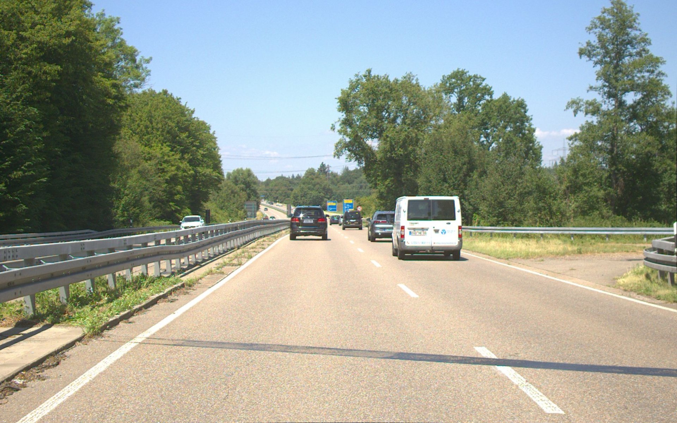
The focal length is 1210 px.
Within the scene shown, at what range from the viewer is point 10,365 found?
35.6 feet

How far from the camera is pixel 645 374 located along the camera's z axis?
11.0 m

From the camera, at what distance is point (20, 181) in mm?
60026

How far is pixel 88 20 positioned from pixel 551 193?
30.0 m

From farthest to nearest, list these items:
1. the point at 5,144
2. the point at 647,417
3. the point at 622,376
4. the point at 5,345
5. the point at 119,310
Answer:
the point at 5,144
the point at 119,310
the point at 5,345
the point at 622,376
the point at 647,417

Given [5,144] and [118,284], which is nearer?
[118,284]

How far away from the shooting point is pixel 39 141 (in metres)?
61.4

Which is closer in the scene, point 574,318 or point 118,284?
point 574,318

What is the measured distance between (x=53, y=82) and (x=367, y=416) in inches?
2298

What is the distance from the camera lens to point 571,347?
13.1 meters

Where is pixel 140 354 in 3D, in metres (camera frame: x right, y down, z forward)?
(-2.00, 1.49, 12.34)

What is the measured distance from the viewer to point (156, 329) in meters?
15.0

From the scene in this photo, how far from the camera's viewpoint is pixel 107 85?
7726cm

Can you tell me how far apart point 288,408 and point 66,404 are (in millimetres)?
1725

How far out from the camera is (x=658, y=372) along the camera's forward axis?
11087 millimetres

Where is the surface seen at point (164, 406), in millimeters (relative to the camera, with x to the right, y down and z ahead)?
(-1309, 1504, 9193)

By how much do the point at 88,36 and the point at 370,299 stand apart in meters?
48.8

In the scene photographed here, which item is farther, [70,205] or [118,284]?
[70,205]

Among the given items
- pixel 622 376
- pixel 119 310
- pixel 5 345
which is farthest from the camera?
pixel 119 310

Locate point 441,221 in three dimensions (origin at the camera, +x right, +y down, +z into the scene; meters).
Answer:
(3.11, 0.43, 35.76)

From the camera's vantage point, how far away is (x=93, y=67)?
6632 centimetres

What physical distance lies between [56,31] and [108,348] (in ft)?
168

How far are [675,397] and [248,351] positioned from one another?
182 inches
